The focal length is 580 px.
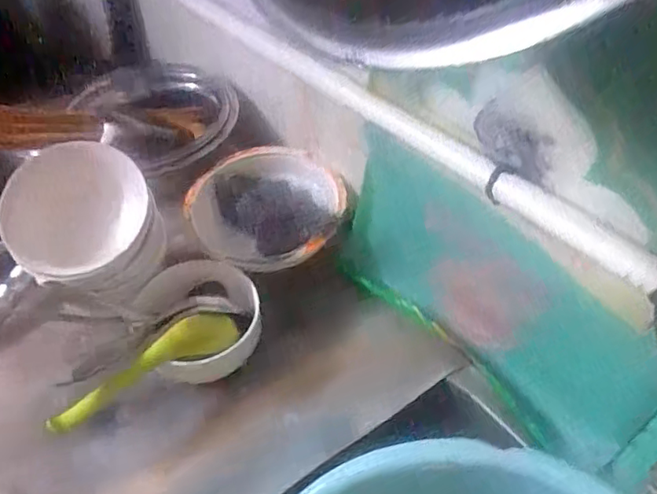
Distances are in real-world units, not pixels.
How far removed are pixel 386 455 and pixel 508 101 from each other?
0.252 m

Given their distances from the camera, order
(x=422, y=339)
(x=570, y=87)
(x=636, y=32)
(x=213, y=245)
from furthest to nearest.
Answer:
1. (x=213, y=245)
2. (x=422, y=339)
3. (x=570, y=87)
4. (x=636, y=32)

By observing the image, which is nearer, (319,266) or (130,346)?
(130,346)

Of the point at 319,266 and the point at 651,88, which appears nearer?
the point at 651,88

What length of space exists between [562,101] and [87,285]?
0.356 metres

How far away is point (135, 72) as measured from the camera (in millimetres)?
650

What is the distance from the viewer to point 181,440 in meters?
0.475

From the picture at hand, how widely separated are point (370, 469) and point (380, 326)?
0.467 ft

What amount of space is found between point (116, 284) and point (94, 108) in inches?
9.39

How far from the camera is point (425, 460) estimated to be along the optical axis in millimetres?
396

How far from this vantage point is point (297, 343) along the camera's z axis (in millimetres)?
515

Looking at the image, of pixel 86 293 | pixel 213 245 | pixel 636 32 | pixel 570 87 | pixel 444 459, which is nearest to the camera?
pixel 636 32

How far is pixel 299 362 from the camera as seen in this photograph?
1.660 ft

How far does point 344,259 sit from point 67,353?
0.812 feet

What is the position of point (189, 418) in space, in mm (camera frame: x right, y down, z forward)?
(-116, 143, 484)

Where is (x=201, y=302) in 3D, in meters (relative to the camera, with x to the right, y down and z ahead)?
(-0.104, 0.046, 0.476)

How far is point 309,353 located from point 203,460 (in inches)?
4.81

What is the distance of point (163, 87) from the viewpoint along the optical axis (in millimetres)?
637

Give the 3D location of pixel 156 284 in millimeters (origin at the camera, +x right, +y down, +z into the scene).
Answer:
(-141, 31, 477)

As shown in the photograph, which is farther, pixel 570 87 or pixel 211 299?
pixel 211 299

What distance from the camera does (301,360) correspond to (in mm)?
507

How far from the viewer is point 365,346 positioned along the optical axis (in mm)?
512

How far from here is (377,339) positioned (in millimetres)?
513
